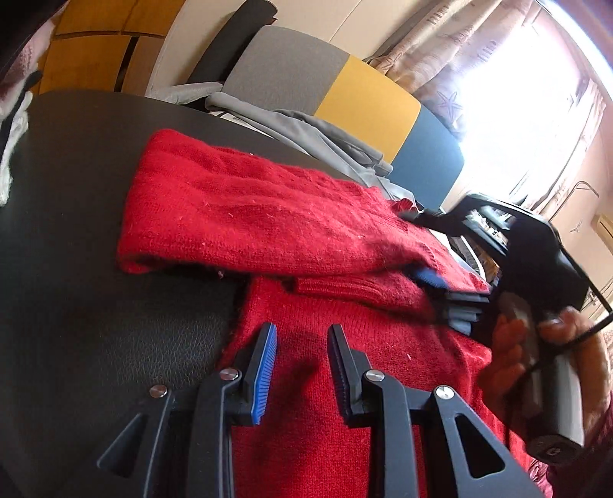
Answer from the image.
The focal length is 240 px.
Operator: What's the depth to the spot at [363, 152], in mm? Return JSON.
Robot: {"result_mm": 756}
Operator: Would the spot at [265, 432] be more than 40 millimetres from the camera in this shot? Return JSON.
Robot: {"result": true}
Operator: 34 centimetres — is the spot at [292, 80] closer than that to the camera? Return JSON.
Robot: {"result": false}
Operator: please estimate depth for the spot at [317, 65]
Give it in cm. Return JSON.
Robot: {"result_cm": 66.1}
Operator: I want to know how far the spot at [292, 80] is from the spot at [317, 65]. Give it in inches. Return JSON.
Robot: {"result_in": 4.7}
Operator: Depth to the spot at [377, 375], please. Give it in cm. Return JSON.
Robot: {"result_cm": 7.8}
